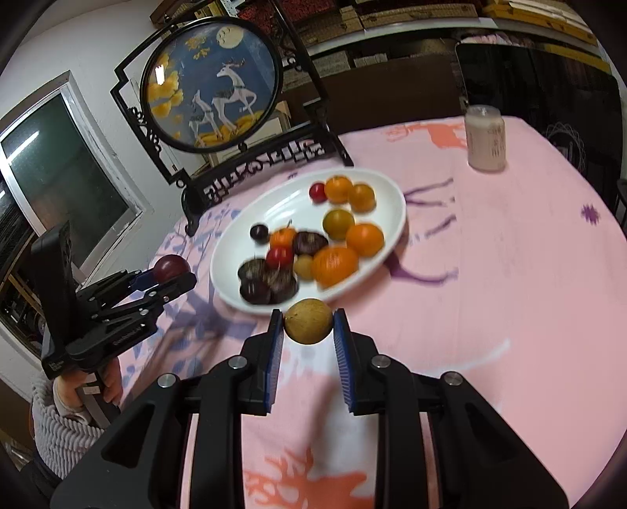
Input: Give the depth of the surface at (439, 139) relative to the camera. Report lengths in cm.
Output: 37.9 centimetres
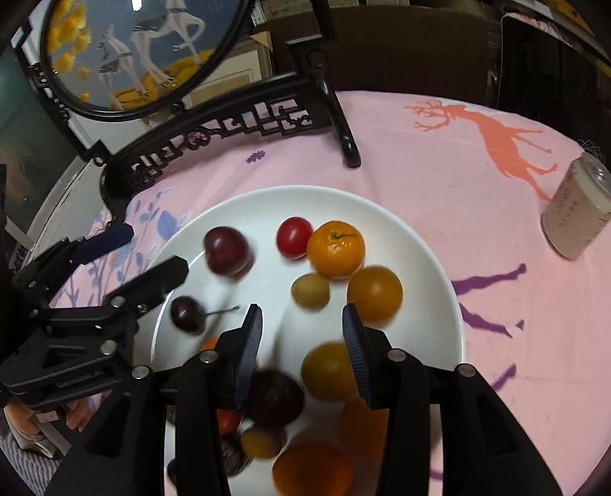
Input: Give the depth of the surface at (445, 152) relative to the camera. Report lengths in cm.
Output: 22.7 centimetres
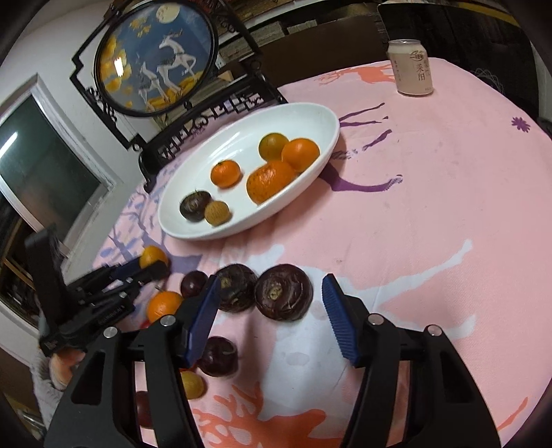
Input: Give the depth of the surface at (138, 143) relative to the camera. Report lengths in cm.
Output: 43.8 centimetres
